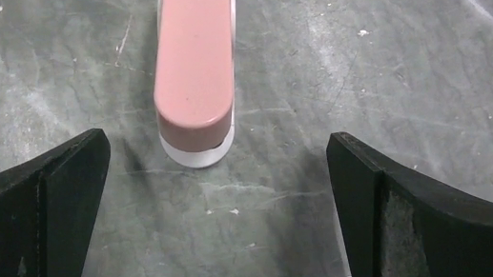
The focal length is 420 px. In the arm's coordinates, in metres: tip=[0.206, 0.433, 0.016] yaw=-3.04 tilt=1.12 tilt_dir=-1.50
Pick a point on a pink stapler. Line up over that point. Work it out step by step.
Pink stapler: at (194, 92)
Spot straight below the gripper: (217, 142)
Gap right in the picture ≈ -0.007 m
Gap up in the picture ≈ 0.009 m
Picture right, in the arm's axes = (cos(yaw), sin(yaw)) = (cos(-3.04), sin(-3.04)) = (-0.995, -0.101)
Picture up, in the arm's axes = (-sin(yaw), cos(yaw)) = (0.101, -0.995)
Move = gap right × picture right + gap up × picture up = -0.007 × (-0.995, -0.101) + 0.009 × (0.101, -0.995) = (0.008, -0.008) m
New position = tip + move = (0.206, 0.433) + (0.008, -0.008) = (0.214, 0.425) m
Length of the move = √(0.008² + (-0.008)²) = 0.011 m
Lined up already (within 0.02 m)? 0.011 < 0.02, so yes
